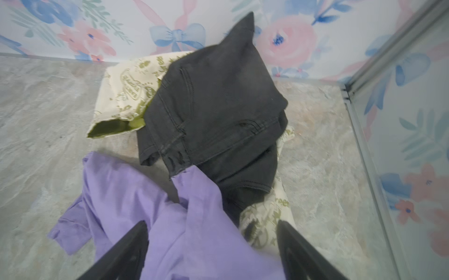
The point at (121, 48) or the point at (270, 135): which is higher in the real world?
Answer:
the point at (270, 135)
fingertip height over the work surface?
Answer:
226 mm
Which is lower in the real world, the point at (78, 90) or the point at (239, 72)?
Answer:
the point at (78, 90)
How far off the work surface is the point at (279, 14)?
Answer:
131 mm
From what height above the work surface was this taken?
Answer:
333 mm
